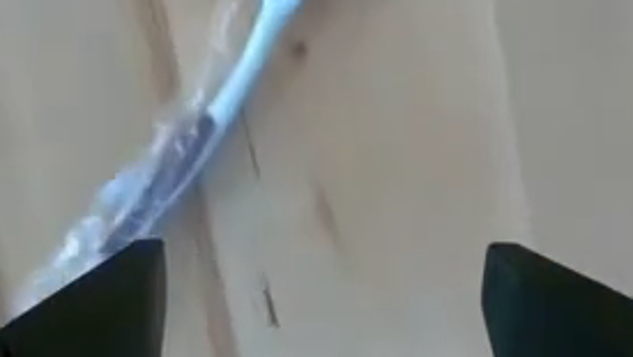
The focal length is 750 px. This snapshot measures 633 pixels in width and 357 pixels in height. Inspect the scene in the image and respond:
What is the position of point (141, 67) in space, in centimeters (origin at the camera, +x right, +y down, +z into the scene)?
(-4.8, -3.0, 19.9)

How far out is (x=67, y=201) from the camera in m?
0.204

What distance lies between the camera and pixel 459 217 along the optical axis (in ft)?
0.666

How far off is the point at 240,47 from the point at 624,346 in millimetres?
141

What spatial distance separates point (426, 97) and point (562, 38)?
0.038 metres

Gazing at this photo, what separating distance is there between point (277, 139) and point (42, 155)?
0.215 feet

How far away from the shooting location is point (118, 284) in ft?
0.290

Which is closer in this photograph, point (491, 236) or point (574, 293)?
point (574, 293)

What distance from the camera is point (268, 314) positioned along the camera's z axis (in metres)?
0.208

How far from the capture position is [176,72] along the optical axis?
0.199 metres

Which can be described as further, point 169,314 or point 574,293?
point 169,314

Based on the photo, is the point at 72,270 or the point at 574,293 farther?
the point at 72,270

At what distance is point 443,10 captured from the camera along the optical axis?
196mm

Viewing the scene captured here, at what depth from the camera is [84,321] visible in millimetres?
77

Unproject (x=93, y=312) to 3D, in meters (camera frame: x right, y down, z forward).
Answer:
(-0.024, 0.014, 0.079)

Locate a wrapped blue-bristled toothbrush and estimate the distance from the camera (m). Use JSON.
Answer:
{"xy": [229, 84], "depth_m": 0.197}

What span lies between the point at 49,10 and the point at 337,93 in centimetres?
8.1

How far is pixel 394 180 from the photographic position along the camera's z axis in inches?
7.95
